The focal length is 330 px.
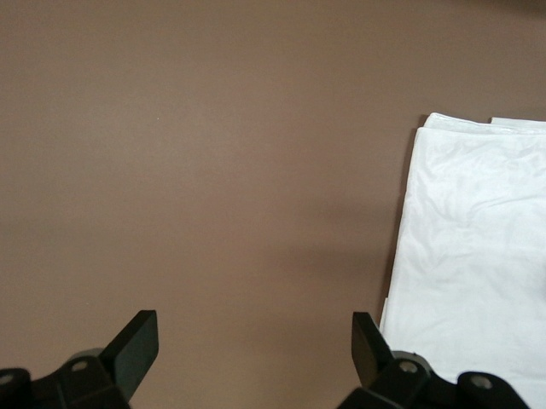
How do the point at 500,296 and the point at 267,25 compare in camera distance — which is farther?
the point at 500,296

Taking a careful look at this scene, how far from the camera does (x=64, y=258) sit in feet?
1.918

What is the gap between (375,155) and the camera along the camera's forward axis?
1.878 ft

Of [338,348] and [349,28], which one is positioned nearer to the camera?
[349,28]

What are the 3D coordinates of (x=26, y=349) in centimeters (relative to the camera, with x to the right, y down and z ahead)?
(-45.7, 26.0, 60.1)

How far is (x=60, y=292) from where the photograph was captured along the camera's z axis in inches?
23.26

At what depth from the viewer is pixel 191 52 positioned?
1.813 feet

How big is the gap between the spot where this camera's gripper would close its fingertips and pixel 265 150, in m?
0.437

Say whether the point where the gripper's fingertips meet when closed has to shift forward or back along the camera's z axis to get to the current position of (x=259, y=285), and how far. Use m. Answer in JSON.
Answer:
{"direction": "forward", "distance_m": 0.429}

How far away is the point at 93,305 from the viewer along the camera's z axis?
0.594 metres

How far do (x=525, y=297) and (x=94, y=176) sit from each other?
79.5cm

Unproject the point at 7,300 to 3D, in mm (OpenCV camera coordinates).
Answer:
(-484, 166, 591)

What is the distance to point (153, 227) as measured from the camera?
22.88 inches

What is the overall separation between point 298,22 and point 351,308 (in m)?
0.507

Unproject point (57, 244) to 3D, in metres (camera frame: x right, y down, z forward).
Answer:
(-0.387, 0.066, 0.582)

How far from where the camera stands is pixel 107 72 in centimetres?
55.4

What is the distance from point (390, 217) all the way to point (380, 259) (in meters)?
0.077

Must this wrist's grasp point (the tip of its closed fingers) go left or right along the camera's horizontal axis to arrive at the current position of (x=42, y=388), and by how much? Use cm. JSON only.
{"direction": "left", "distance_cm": 6.2}

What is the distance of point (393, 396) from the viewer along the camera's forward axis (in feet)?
0.304

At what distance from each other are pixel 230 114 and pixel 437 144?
0.358 metres

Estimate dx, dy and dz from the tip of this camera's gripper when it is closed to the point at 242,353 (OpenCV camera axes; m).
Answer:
(-0.050, 0.205, 0.441)

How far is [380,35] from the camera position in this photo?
554mm

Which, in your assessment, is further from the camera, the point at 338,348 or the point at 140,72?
the point at 338,348

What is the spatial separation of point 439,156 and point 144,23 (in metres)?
0.549

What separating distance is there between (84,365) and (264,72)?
53.2cm
